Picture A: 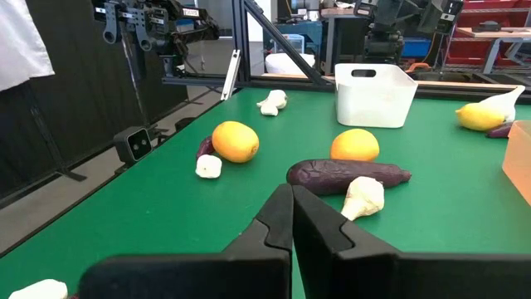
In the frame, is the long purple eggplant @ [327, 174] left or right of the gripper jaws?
right
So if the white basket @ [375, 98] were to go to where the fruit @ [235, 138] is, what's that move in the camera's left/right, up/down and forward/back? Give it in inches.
9 left / 3 down / 4 back
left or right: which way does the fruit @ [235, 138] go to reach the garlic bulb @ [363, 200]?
right
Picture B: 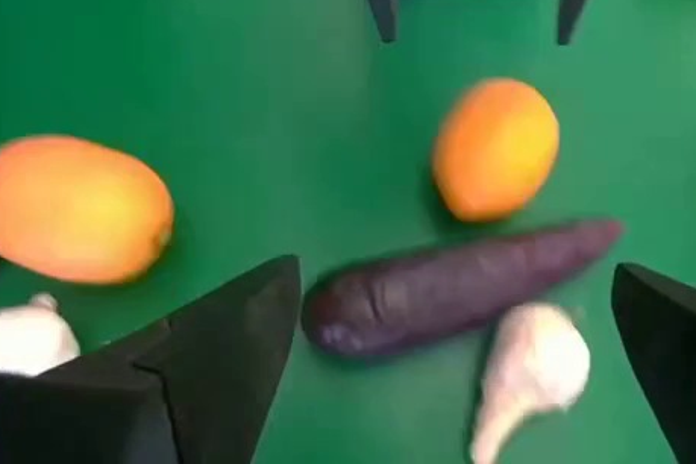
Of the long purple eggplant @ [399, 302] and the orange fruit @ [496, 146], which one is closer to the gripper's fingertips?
long purple eggplant
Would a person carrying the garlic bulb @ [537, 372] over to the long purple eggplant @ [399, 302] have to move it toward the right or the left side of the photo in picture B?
left
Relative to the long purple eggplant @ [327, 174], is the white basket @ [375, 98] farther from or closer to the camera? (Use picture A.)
farther
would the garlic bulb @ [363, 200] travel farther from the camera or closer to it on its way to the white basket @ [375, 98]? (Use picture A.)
farther
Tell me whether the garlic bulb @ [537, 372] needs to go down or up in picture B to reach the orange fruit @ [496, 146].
up
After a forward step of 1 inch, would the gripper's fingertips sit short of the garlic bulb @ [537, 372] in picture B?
yes
